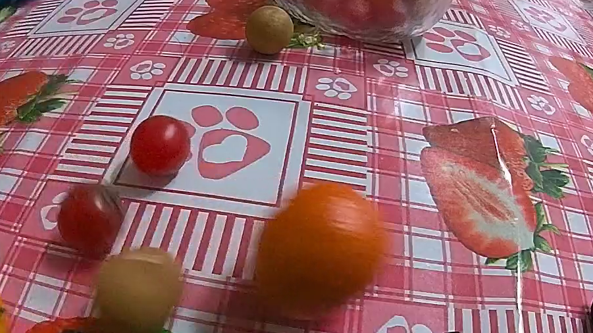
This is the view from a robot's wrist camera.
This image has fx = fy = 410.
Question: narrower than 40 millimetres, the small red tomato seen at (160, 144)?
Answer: Yes.

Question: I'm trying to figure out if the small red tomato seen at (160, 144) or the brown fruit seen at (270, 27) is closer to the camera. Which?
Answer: small red tomato

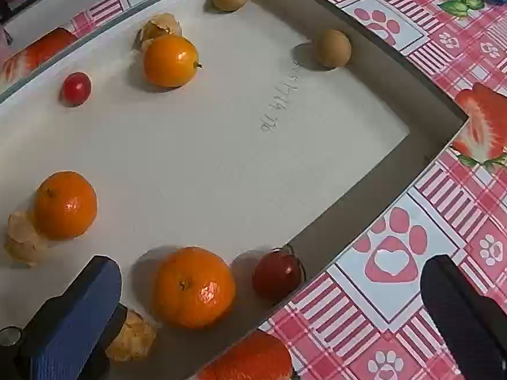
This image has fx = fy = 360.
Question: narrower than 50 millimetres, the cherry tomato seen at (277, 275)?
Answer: Yes.

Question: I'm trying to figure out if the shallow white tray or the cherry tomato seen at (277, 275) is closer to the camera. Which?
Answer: cherry tomato

